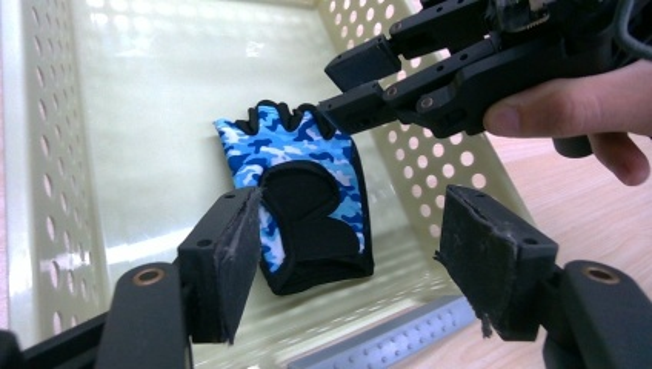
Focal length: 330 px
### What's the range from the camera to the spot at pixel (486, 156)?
190 mm

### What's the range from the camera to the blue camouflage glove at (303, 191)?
199 mm

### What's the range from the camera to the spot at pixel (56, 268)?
108 mm

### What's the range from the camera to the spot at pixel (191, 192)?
199 mm

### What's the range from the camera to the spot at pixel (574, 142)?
176 mm

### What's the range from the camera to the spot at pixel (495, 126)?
141 mm

